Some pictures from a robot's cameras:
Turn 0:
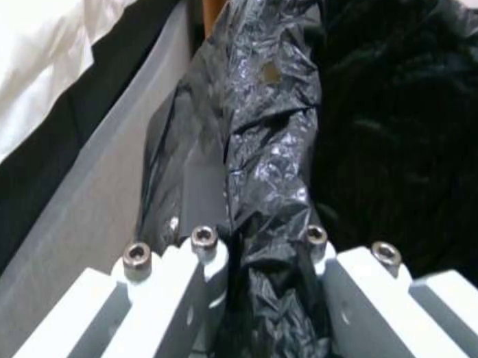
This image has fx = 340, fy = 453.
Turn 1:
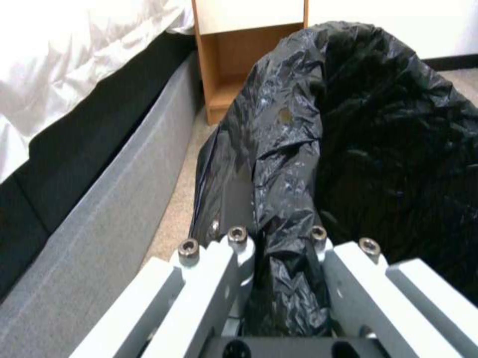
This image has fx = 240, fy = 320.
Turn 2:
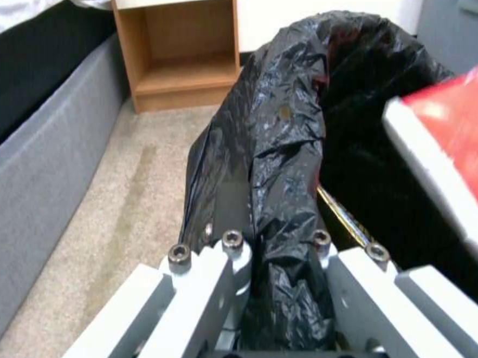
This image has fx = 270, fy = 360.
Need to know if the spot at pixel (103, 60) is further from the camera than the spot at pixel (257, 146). Yes.
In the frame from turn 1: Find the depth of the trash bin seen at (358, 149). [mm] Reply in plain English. The camera is 199 mm from the trash bin seen at (358, 149).
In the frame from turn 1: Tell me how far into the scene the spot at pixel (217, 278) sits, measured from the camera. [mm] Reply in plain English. About 75 mm.
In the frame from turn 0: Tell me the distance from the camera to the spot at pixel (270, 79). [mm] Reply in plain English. It's roughly 116 mm from the lens.
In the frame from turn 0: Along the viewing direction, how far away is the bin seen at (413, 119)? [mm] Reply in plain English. 206 mm or so.
